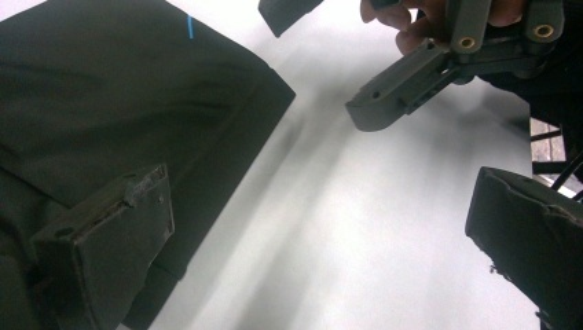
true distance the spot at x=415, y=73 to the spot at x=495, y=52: 0.04 metres
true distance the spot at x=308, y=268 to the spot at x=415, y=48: 0.12 metres
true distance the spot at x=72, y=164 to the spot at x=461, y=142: 0.29 metres
